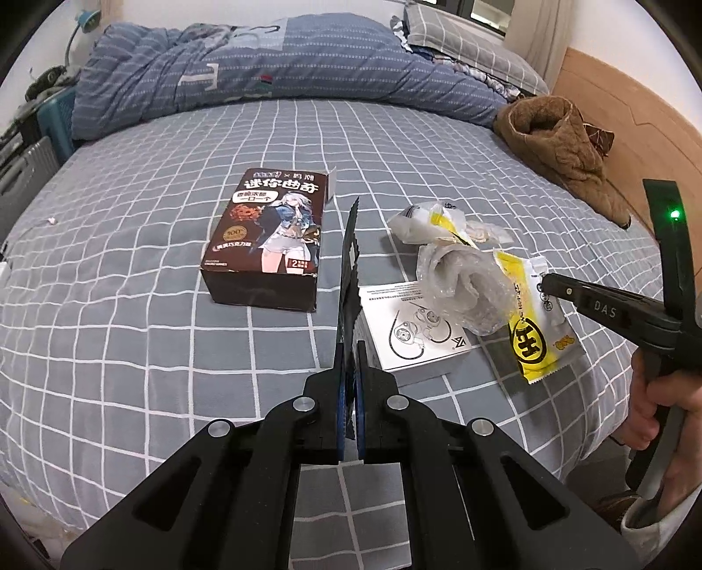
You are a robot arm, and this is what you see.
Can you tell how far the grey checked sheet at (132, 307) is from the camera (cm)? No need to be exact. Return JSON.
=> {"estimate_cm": 19}
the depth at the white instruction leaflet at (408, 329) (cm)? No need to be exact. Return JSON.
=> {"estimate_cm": 18}
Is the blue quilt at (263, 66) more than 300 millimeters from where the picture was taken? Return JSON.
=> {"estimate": true}
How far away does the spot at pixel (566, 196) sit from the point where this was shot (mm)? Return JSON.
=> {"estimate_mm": 489}
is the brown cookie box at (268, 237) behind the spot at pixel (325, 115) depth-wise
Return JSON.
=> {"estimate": false}
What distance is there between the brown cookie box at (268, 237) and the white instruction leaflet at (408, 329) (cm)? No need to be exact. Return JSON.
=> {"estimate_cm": 13}
